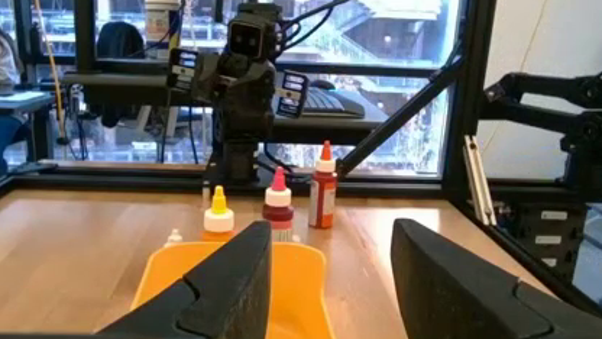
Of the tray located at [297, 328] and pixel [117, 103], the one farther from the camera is pixel [117, 103].
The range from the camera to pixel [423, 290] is 90 millimeters.
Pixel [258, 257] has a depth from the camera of 84 millimeters.
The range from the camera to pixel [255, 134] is 734 millimeters.
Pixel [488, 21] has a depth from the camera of 698 millimeters.
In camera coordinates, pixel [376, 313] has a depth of 458 millimeters.
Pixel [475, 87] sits 730 millimeters from the camera.
